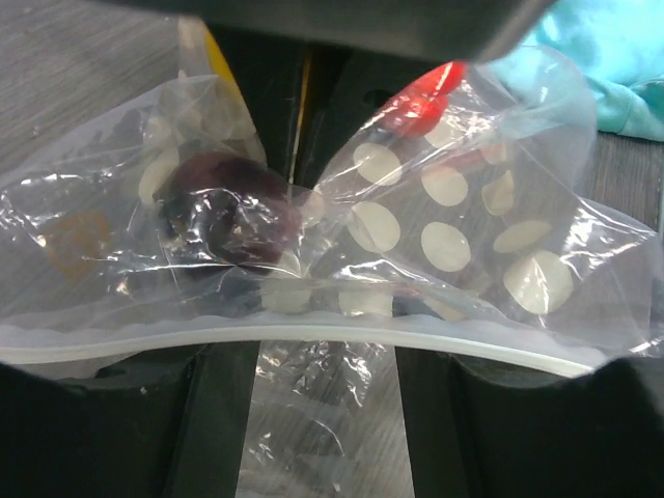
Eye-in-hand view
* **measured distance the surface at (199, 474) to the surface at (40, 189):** 5.9 inches
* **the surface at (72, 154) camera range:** 6.9 inches
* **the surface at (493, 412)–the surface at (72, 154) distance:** 7.5 inches
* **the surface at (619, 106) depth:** 11.9 inches
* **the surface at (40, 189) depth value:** 6.7 inches
